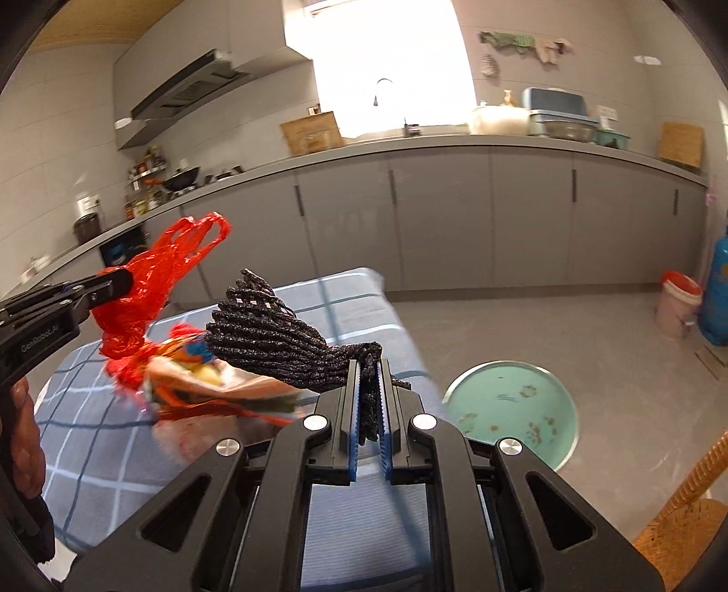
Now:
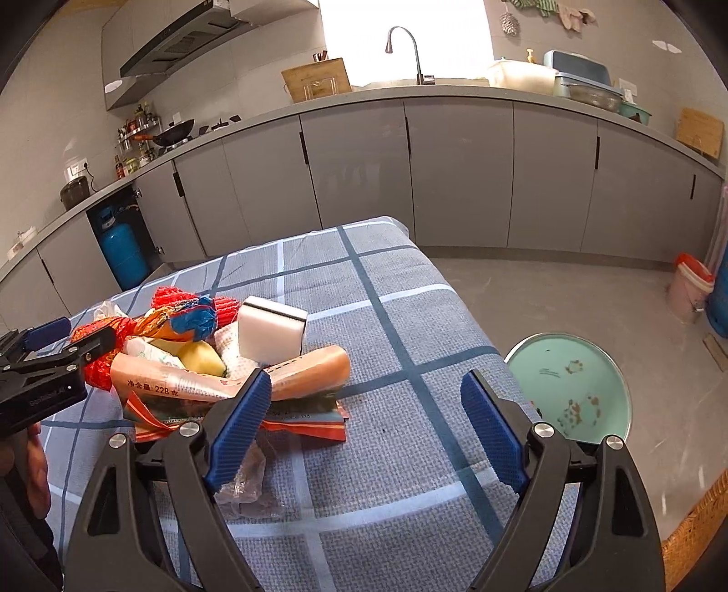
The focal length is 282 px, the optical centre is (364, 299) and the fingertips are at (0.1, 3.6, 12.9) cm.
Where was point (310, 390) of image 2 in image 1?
[271, 393]
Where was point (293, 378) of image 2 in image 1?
[258, 383]
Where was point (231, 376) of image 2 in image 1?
[226, 386]
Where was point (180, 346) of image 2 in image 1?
[192, 365]
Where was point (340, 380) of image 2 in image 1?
[292, 390]
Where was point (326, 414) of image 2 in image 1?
[287, 413]
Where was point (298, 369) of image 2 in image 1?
[262, 379]
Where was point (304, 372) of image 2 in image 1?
[265, 381]
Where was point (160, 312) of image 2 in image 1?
[177, 340]
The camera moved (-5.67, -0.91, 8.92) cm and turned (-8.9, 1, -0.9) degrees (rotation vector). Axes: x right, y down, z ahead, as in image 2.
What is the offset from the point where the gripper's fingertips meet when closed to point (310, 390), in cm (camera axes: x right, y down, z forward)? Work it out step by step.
Same point in image 1: (271, 393)
Lens distortion: too large to triangulate
Depth ≈ 17.0 cm
Right of the camera ≈ -3.4 cm
Down from the camera ≈ 5.7 cm
From the fingertips = (right, down, depth) - fingertips = (-3.4, 5.7, 17.0) - (0.1, 3.6, 12.9) = (-3.5, 2.1, 4.1) cm
If I closed now, would that point be between the fingertips? no
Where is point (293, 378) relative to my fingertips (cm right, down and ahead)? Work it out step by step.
Same point in image 1: (258, 383)
Lens distortion: too large to triangulate
Depth ≈ 15.9 cm
Right of the camera ≈ -4.2 cm
Down from the camera ≈ 4.7 cm
From the fingertips = (right, down, depth) - fingertips = (-4.2, 4.7, 15.9) - (0.1, 3.6, 12.9) = (-4.3, 1.1, 3.0) cm
If I closed now, would that point be between the fingertips? no
